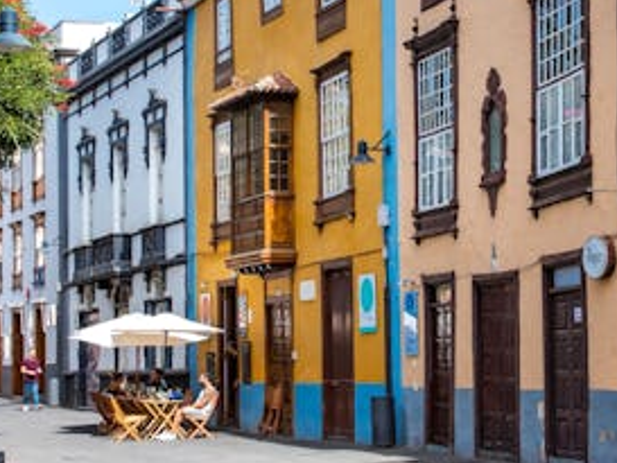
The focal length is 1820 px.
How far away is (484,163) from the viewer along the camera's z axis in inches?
915

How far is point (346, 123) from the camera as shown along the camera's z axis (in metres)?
28.3

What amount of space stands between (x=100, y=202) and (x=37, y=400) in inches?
263

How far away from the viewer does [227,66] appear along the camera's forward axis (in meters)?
33.8

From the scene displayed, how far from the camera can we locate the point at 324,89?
1151 inches

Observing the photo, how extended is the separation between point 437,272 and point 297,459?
3173 millimetres

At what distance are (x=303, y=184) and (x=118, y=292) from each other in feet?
39.8

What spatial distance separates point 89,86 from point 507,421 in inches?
930

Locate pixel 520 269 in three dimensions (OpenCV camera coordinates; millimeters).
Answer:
(2576, 467, 21924)

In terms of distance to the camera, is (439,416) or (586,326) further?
(439,416)

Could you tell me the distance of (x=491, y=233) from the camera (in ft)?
75.3

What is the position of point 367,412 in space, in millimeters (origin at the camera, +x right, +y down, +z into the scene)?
(882, 2692, 27100)

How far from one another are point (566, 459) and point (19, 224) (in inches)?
1319

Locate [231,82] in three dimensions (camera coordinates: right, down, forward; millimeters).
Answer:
(-1368, -2709, 33427)

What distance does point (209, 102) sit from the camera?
34.6m

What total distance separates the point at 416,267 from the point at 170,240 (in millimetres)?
12029

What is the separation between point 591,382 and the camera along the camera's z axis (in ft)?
64.7

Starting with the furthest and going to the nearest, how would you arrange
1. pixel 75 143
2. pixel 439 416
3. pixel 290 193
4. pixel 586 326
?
pixel 75 143, pixel 290 193, pixel 439 416, pixel 586 326

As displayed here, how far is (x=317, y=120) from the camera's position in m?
29.4

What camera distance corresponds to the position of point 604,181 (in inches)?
760

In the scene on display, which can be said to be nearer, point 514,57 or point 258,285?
point 514,57

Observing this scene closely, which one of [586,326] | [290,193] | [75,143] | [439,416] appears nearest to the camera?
[586,326]
